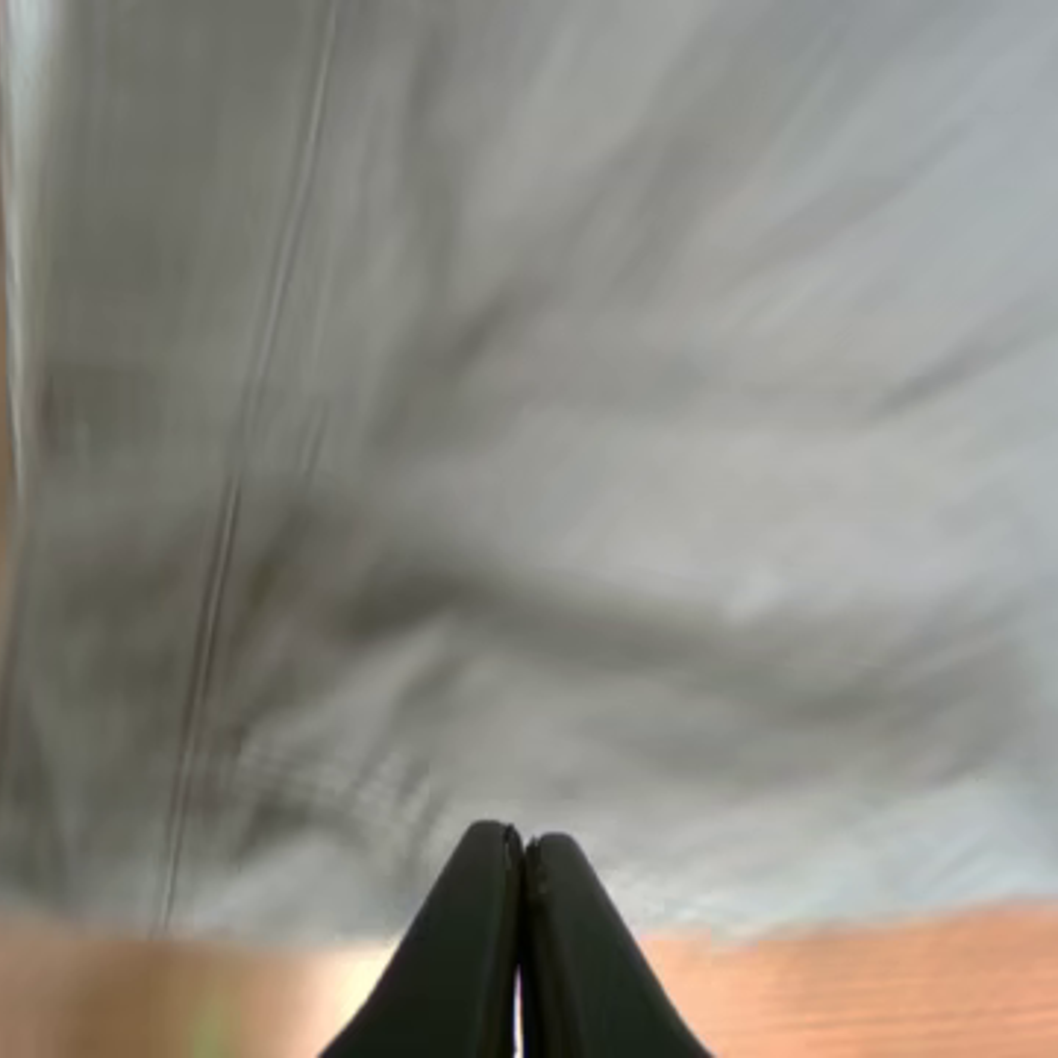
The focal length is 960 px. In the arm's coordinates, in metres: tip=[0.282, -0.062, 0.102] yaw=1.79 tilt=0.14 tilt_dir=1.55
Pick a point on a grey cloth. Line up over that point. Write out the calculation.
Grey cloth: at (742, 409)
Where the gripper would land: (448, 438)
Gap right in the image ≈ 0.061 m
Gap up in the image ≈ 0.004 m
Image right, in the arm's axes = (cos(yaw), sin(yaw)) = (cos(1.79), sin(1.79)) = (-0.217, 0.976)
Image up, in the arm's axes = (-sin(yaw), cos(yaw)) = (-0.976, -0.217)
Move = gap right × image right + gap up × image up = 0.061 × (-0.217, 0.976) + 0.004 × (-0.976, -0.217) = (-0.017, 0.059) m
Goal = tip + move = (0.282, -0.062) + (-0.017, 0.059) = (0.265, -0.003) m
Distance to move = √((-0.017)² + 0.059²) = 0.061 m
Lined up already (within 0.02 m)? 0.061 ≥ 0.02, so no
